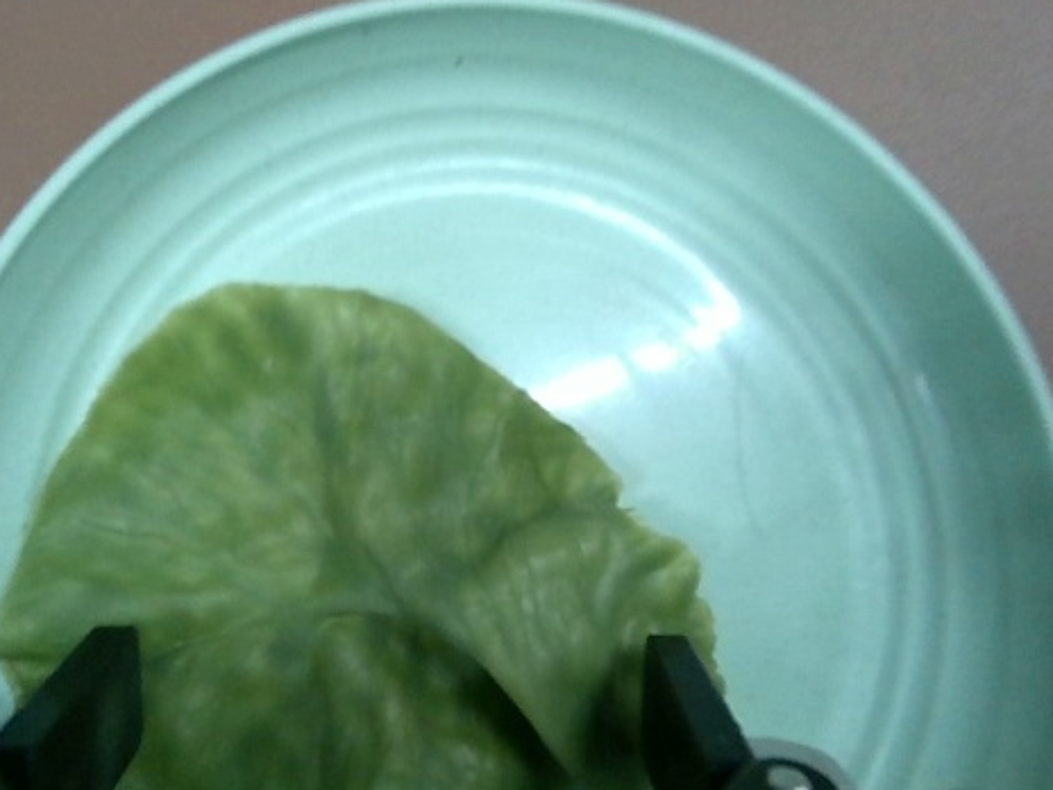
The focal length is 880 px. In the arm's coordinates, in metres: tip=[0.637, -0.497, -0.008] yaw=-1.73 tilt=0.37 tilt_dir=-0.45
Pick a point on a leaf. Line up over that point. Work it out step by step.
Leaf: pixel (373, 589)
Where the gripper would land: (391, 678)
Error right in the picture ≈ -0.004 m
Error up in the picture ≈ 0.017 m
Picture right, in the arm's axes = (cos(yaw), sin(yaw)) = (cos(-1.73), sin(-1.73)) = (-0.159, -0.987)
Picture up, in the arm's axes = (-sin(yaw), cos(yaw)) = (0.987, -0.159)
Move = error right × picture right + error up × picture up = -0.004 × (-0.159, -0.987) + 0.017 × (0.987, -0.159) = (0.017, 0.001) m
New position = tip + move = (0.637, -0.497) + (0.017, 0.001) = (0.654, -0.496) m
Distance to move = √(0.017² + 0.001²) = 0.017 m
Already lined up (within 0.02 m)? 0.017 < 0.02, so yes
